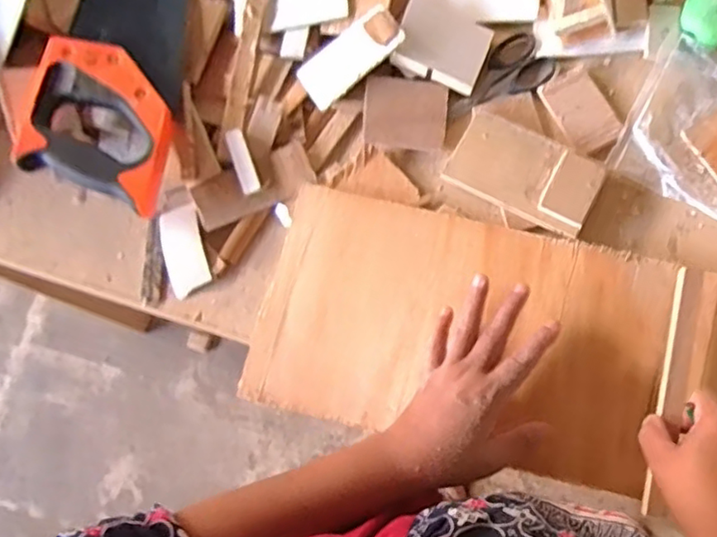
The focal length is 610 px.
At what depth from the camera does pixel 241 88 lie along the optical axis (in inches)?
23.29

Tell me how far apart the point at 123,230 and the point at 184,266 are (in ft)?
0.24

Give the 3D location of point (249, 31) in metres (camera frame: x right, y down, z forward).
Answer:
(-0.087, -0.203, 0.600)

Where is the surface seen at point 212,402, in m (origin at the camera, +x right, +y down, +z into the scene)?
(-0.294, 0.289, 1.348)

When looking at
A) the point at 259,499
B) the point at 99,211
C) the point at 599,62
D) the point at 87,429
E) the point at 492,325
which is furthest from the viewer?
the point at 87,429

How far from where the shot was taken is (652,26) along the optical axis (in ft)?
1.77

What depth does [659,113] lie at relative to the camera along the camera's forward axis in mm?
515

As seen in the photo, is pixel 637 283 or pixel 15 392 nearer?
pixel 637 283

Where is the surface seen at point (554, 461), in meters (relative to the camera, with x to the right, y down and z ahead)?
(0.153, 0.151, 0.446)

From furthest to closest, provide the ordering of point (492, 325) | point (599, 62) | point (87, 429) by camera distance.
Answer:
point (87, 429)
point (599, 62)
point (492, 325)

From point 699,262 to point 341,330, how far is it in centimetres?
30.8

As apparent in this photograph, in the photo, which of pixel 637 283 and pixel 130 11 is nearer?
pixel 637 283

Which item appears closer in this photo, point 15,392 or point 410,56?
point 410,56

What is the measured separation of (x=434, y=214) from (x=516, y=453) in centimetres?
21.5

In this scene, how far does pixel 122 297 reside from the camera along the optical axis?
58.0 cm

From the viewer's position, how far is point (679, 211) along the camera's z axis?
492 millimetres

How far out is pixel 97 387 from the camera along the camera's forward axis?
1.42 metres

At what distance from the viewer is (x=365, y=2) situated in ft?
1.92

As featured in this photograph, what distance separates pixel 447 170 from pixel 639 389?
0.25 metres

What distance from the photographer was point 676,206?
494mm

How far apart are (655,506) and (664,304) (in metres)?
0.16

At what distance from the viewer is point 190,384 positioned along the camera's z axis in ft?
4.48

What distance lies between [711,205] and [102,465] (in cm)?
130.4
